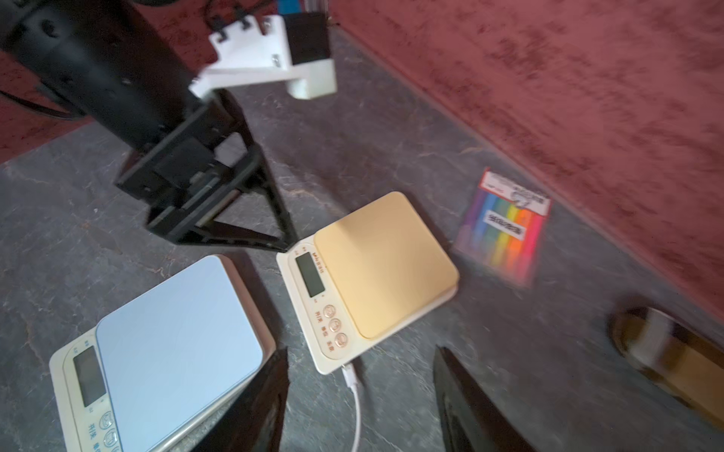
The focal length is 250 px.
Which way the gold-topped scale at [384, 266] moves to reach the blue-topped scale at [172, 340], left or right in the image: left.
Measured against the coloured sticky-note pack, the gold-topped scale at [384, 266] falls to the left in the image.
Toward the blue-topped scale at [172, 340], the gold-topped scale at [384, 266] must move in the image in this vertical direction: down.
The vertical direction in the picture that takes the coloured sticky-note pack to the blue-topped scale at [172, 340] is down.
